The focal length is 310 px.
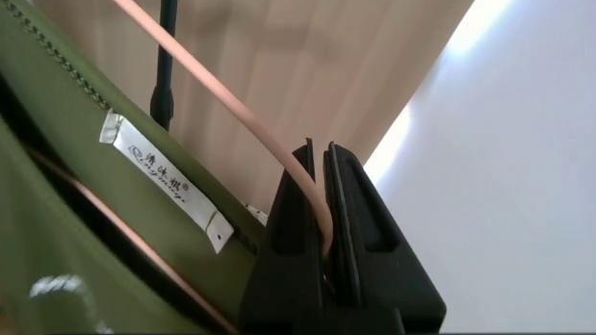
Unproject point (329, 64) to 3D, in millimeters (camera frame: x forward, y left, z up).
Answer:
(814, -82, 269)

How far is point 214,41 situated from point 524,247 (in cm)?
84.8

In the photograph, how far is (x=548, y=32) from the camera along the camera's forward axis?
0.636 metres

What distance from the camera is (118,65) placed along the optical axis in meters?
0.737

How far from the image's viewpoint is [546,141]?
650 mm

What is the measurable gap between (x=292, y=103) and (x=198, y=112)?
0.875 feet

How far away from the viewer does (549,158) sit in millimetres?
645

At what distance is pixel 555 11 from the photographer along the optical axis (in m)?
0.625

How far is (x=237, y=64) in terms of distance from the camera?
78.9 centimetres

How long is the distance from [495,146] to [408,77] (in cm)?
29.7

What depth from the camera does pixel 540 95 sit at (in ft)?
2.153

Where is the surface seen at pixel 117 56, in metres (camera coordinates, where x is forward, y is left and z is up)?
(0.718, 0.416, 0.257)

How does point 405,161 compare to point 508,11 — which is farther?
point 405,161

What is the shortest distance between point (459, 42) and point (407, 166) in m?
0.351

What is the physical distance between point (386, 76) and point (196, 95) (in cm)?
52.7

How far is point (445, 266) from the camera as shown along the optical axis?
0.860 m

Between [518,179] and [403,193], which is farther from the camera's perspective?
[403,193]

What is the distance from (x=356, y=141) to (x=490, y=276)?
0.534 meters

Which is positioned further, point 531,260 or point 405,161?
point 405,161

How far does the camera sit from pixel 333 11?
0.711 meters

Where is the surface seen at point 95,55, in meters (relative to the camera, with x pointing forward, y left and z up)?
(0.717, 0.468, 0.260)
